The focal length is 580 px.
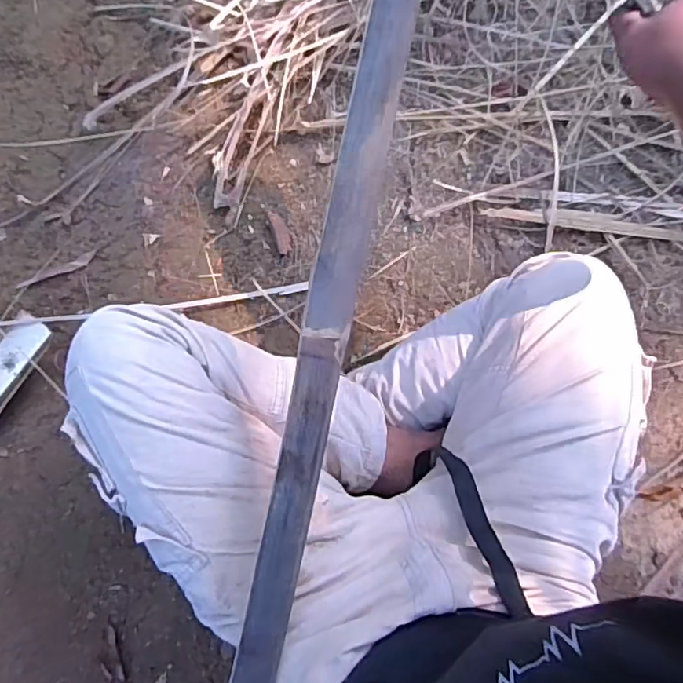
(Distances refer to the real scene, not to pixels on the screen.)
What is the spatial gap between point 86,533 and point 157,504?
1.023 ft

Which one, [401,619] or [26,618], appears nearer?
[401,619]

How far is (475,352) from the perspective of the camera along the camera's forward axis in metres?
0.651

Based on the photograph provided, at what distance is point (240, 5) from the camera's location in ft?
2.626

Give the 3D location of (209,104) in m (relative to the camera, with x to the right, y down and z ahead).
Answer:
(-0.185, -0.326, 0.810)

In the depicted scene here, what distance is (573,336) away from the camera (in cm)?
60.1

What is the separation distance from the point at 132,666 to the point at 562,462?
1.937ft

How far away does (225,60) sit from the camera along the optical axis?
81.9cm

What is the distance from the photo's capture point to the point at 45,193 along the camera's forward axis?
0.803 m

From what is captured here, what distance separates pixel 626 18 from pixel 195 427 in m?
0.496

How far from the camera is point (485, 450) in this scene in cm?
56.1

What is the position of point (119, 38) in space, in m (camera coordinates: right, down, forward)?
(-0.317, -0.428, 0.829)

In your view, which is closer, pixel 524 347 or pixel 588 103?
pixel 524 347

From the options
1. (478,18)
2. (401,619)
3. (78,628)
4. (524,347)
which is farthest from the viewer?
(478,18)

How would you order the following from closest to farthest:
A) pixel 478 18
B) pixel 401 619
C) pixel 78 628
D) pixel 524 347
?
pixel 401 619 < pixel 524 347 < pixel 78 628 < pixel 478 18

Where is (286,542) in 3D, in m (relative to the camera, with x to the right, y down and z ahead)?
(-0.044, 0.159, 0.448)

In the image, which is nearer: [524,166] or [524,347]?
[524,347]

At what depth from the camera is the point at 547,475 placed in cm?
53.6

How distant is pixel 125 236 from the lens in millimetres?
803

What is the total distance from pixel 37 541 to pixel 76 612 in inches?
4.16

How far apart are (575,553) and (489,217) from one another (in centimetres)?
44.3

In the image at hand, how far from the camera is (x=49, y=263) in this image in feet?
2.580

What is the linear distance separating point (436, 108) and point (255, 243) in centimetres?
30.7
